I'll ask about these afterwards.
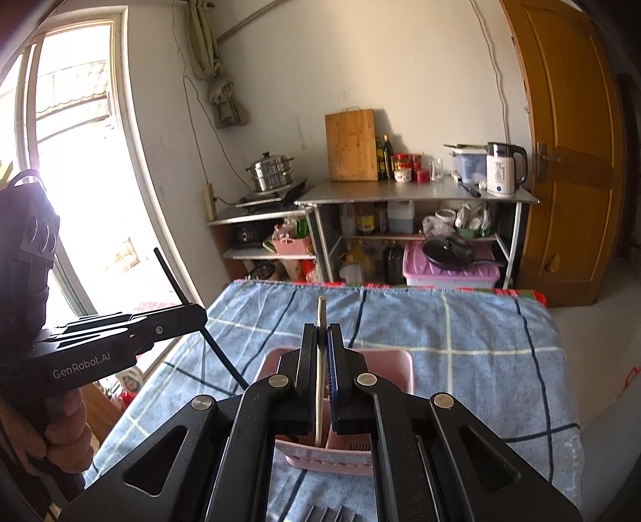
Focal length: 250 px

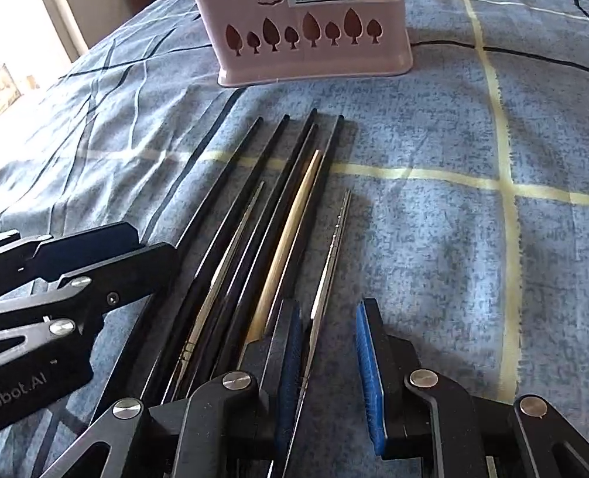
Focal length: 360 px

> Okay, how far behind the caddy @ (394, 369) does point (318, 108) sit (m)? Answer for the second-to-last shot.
Approximately 1.096 m
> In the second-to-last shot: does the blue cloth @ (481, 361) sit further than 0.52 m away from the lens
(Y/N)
N
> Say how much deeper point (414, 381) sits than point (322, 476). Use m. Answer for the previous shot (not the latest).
Approximately 0.095 m
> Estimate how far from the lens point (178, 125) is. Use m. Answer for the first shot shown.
Approximately 1.113 m
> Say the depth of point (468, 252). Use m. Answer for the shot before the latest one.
Approximately 1.101 m
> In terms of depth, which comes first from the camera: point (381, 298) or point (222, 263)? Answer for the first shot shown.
Point (381, 298)
